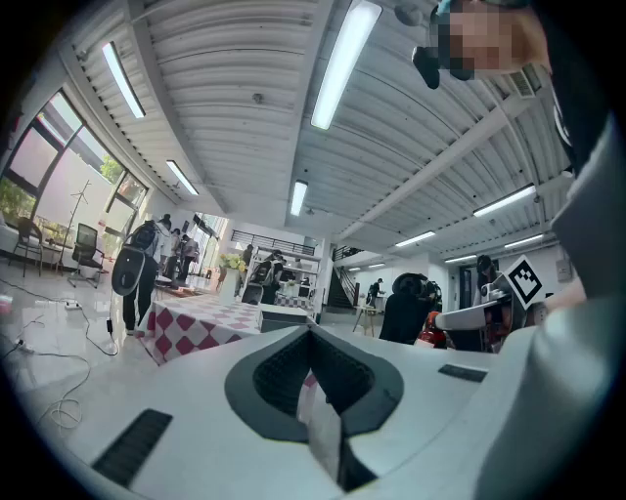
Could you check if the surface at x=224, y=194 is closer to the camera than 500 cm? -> Yes
